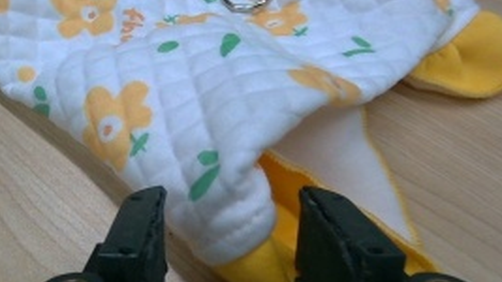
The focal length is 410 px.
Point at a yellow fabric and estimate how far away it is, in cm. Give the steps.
Location: (487, 57)
Opposite edges: (452, 40), (495, 92)
Size in the image = √((495 - 452)² + (92 - 40)²) = 67 px
Actual size ≈ 2.9 cm
Depth = focal length × actual size / size in the image = 410 × 2.9 / 67 = 17.7 cm
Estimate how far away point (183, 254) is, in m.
0.131
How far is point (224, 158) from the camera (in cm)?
10.6
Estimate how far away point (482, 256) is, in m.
0.133
